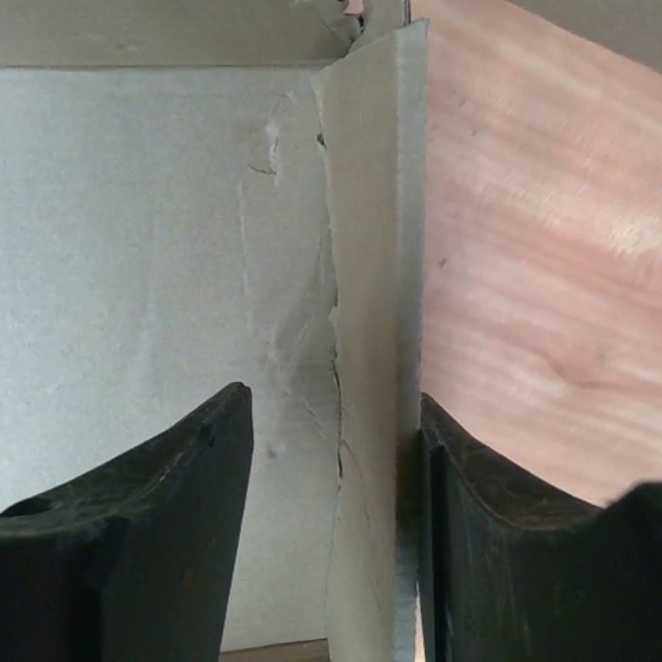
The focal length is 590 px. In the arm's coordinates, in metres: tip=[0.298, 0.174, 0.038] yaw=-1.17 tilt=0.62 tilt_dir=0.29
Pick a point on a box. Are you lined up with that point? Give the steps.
Box: at (98, 186)
Where the gripper would land, going straight down: (324, 371)
Offset right in the picture ≈ -0.056 m
Offset up in the picture ≈ 0.053 m
Picture right, in the arm's axes = (cos(yaw), sin(yaw)) = (cos(-1.17), sin(-1.17)) = (0.390, -0.921)
Picture up, in the arm's axes = (-sin(yaw), cos(yaw)) = (0.921, 0.390)
Move = offset right × picture right + offset up × picture up = -0.056 × (0.390, -0.921) + 0.053 × (0.921, 0.390) = (0.027, 0.072) m
Target = tip + move = (0.298, 0.174) + (0.027, 0.072) = (0.325, 0.246) m
Distance to move = √(0.027² + 0.072²) = 0.077 m
Lined up (within 0.02 m)? 0.077 ≥ 0.02, so no
